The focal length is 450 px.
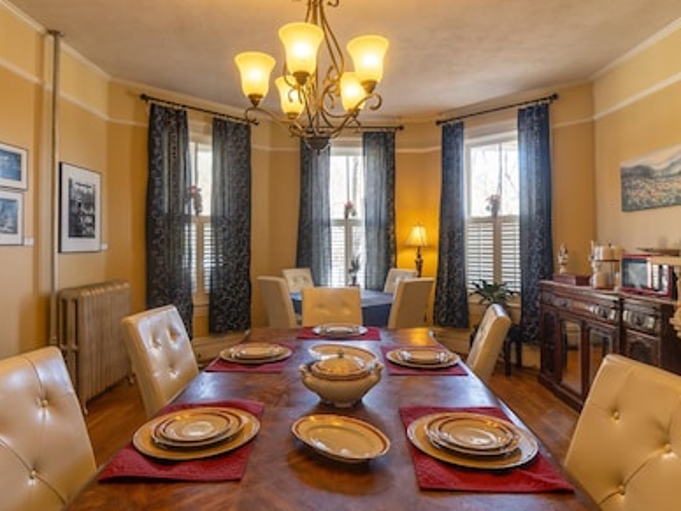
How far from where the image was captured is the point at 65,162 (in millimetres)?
3520

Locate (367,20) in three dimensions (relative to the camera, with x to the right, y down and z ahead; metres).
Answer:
(0.18, -1.58, 2.96)

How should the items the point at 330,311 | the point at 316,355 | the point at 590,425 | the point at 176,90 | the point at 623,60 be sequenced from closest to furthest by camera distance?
the point at 590,425, the point at 316,355, the point at 330,311, the point at 623,60, the point at 176,90

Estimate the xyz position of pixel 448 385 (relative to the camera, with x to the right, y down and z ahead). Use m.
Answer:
(0.39, 0.47, 1.63)

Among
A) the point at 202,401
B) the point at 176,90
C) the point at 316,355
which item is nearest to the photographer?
the point at 202,401

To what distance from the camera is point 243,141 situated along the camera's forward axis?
491 centimetres

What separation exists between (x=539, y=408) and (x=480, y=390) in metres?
2.27

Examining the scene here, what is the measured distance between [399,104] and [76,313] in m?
3.60

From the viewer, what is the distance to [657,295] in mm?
2742

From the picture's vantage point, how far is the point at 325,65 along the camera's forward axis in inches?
150

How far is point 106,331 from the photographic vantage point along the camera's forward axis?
3642mm

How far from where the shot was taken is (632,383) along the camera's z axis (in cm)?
111

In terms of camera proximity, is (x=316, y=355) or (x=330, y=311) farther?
(x=330, y=311)

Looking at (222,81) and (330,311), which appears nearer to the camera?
(330,311)

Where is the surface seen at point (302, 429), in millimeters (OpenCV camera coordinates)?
(-100, 460, 1189)

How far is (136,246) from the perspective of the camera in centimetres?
434

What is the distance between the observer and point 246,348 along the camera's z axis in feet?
6.75

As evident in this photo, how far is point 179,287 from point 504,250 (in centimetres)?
341

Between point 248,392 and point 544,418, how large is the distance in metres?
2.58

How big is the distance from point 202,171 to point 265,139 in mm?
842

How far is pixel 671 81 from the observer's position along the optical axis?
304cm

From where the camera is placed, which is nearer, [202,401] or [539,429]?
[202,401]

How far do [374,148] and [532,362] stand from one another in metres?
2.86
